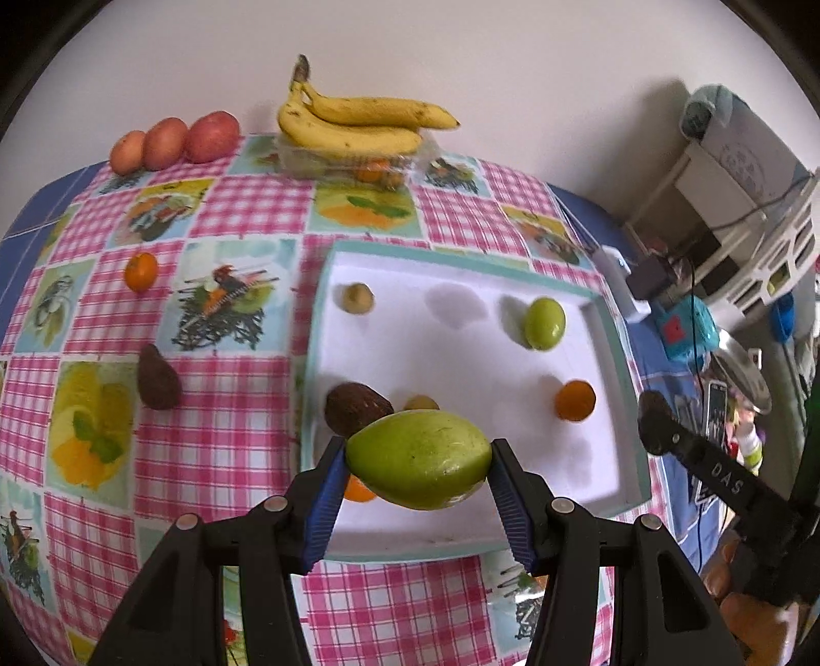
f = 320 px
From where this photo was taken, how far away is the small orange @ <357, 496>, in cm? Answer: 16.5cm.
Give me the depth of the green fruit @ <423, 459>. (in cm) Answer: 9.3cm.
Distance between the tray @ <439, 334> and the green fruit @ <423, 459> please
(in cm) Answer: 17.0cm.
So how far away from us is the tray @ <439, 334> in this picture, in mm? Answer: 254mm.
